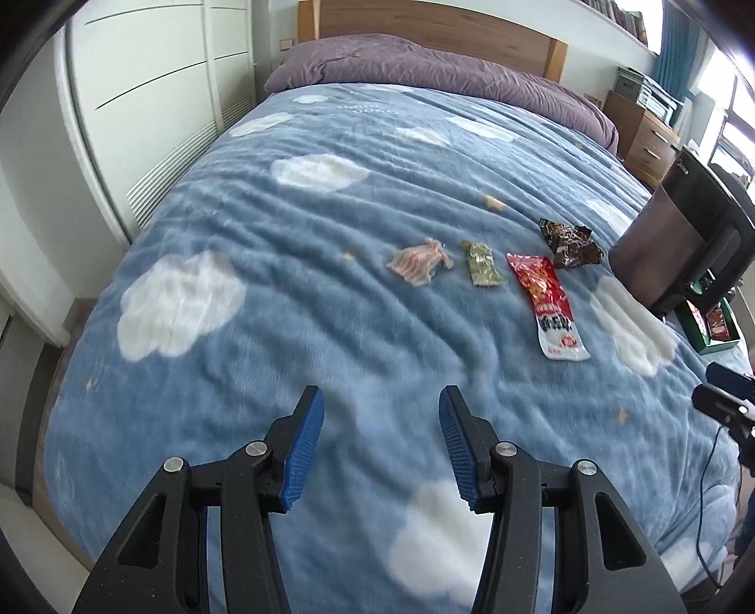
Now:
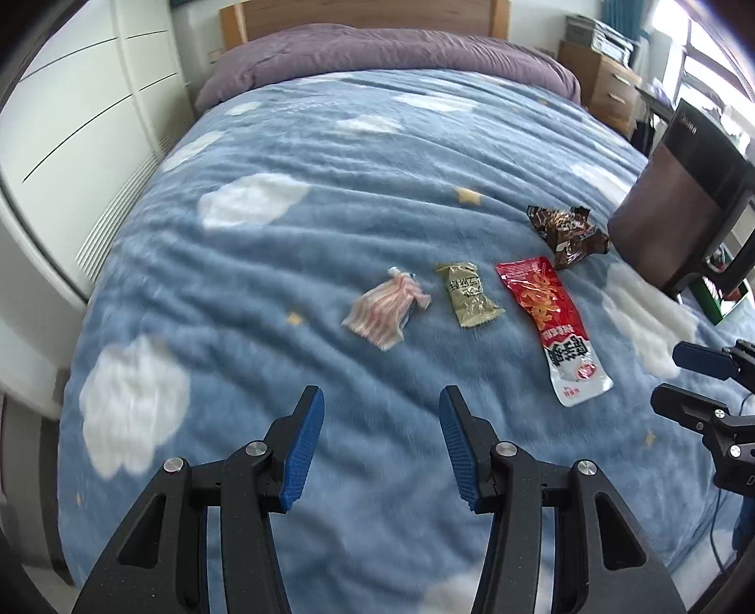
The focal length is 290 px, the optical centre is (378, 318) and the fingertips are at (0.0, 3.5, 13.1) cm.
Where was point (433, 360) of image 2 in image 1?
[449, 303]
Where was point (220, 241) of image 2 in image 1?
[291, 195]
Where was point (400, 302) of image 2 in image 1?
[432, 257]
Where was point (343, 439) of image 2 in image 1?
[372, 342]
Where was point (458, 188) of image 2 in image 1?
[487, 197]
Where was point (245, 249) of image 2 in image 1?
[313, 205]
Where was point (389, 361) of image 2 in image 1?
[417, 296]
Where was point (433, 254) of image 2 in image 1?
[460, 236]
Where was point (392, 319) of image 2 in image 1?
[425, 265]
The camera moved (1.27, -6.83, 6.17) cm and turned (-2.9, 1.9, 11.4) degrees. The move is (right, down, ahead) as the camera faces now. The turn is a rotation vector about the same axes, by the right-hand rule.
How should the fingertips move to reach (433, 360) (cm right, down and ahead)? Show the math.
In image 1: (449, 303)
Lens distortion: small
Corrected for the turn = (449, 303) rotated by (2.9, -1.9, -11.4) degrees = (433, 276)
Shift in y = 276 − 360 = -84 px
Pixels from centre = 276 − 318 = -42 px
Depth = (focal length × move down − pixels from centre × move ahead) / shift = (290 × (-6.83) − (-42) × 6.17) / (-84) = (-1980.7 − (-259.14)) / (-84) = -1721.56 / (-84) = 20.5 cm
Right of the camera = (x − centre x) × depth / focal length = (433 − 378) × 20.5 / 290 = 3.9 cm
Down from the camera = (y − centre y) × depth / focal length = (360 − 318) × 20.5 / 290 = 3.0 cm
Offset = (right, down, depth) − fingertips = (3.9, 3.0, 20.5) − (0.0, 3.5, 13.1) = (3.9, -0.5, 7.4) cm
If I closed now, would that point be between the fingertips? no
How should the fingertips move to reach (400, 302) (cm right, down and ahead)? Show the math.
In image 1: (432, 257)
Lens distortion: small
Corrected for the turn = (432, 257) rotated by (2.9, -1.9, -11.4) degrees = (408, 233)
Shift in y = 233 − 302 = -69 px
Pixels from centre = 233 − 318 = -85 px
Depth = (focal length × move down − pixels from centre × move ahead) / shift = (290 × (-6.83) − (-85) × 6.17) / (-69) = (-1980.7 − (-524.45)) / (-69) = -1456.25 / (-69) = 21.1 cm
Right of the camera = (x − centre x) × depth / focal length = (400 − 378) × 21.1 / 290 = 1.6 cm
Down from the camera = (y − centre y) × depth / focal length = (302 − 318) × 21.1 / 290 = -1.2 cm
Offset = (right, down, depth) − fingertips = (1.6, -1.2, 21.1) − (0.0, 3.5, 13.1) = (1.6, -4.7, 8.0) cm
If I closed now, would that point be between the fingertips? no
